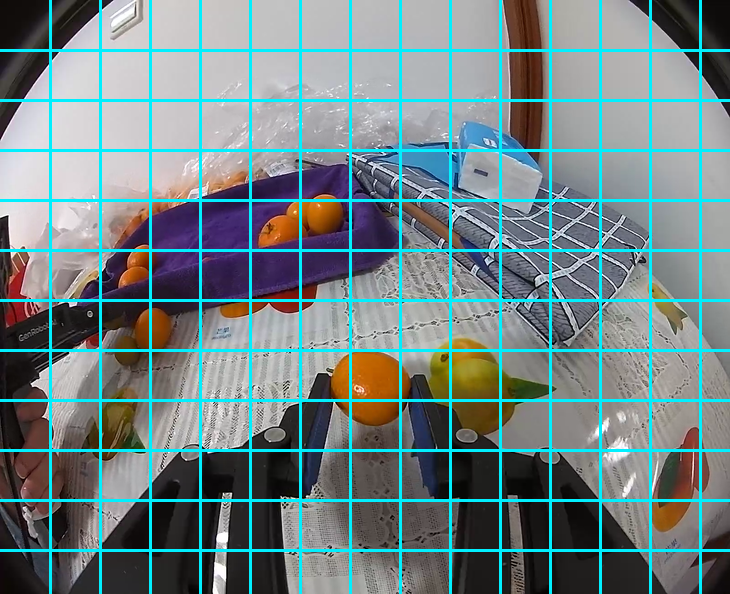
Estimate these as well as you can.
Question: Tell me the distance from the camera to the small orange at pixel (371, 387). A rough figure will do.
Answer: 10 cm

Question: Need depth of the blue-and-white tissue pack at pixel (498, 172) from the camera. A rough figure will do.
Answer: 24 cm

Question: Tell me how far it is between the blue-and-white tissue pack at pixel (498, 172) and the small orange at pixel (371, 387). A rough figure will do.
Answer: 26 cm

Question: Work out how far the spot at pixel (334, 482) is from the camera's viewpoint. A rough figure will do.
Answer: 11 cm

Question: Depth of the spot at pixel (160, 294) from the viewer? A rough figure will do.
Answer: 19 cm

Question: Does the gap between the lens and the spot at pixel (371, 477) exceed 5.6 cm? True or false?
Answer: True

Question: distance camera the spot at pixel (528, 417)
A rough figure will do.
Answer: 12 cm

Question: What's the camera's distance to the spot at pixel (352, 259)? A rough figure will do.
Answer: 21 cm

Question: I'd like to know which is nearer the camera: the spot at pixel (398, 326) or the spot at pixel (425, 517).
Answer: The spot at pixel (425, 517)

